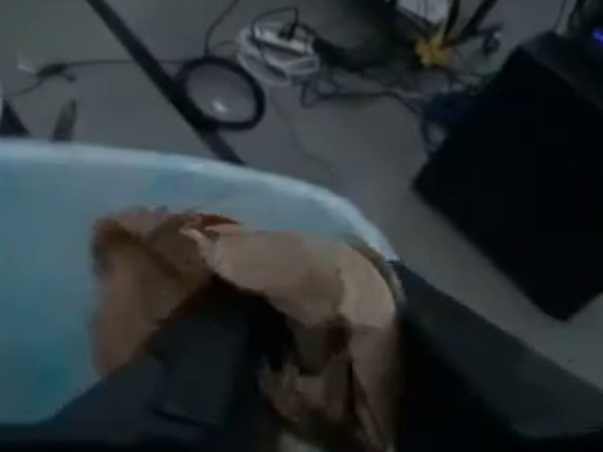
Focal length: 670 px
Q: Range to the brown wrapper at (307, 280)? Use m.
A: 0.09
Q: What's the camera depth reading for the surface at (438, 123)? Use m.
A: 2.31
Q: Which is farther away in this picture, the surface at (411, 154) or the surface at (378, 411)?
A: surface at (411, 154)
Q: Please determine how far apart the brown wrapper at (307, 280) and the surface at (438, 123) are. Use m.
A: 2.29
Q: What's the range from the camera to the surface at (514, 287)? Use m.
A: 2.02
Q: What distance is there between the surface at (378, 411) and the surface at (218, 54)? Use m.
A: 2.11
Q: what is distance of the surface at (168, 23) to the camera
Use m.
A: 2.10
